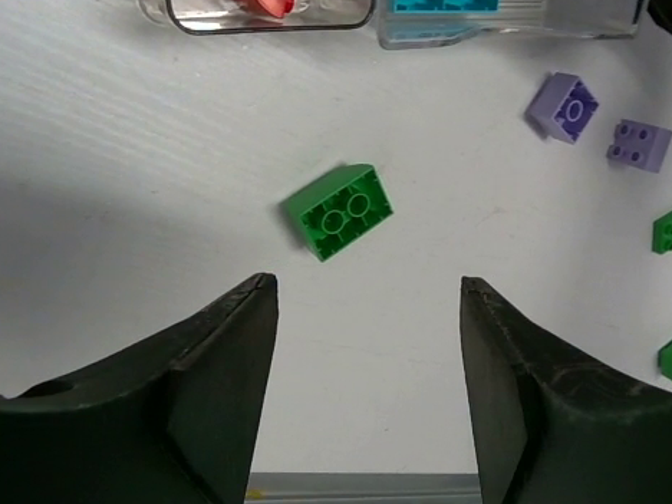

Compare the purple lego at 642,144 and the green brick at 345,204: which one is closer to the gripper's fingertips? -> The green brick.
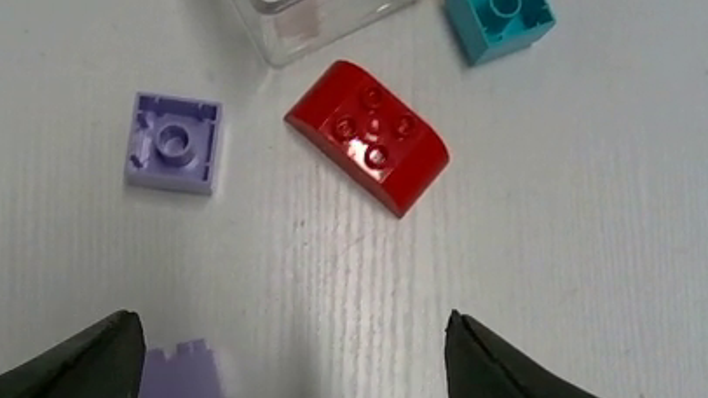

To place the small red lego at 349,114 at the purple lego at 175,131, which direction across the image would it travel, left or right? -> Left.
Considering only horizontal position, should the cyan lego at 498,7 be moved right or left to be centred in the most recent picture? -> Left.
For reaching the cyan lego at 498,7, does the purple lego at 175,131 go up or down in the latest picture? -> Up.
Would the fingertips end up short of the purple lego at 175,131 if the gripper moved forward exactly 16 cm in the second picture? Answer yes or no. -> No.
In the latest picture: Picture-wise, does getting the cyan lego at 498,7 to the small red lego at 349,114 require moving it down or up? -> Down.
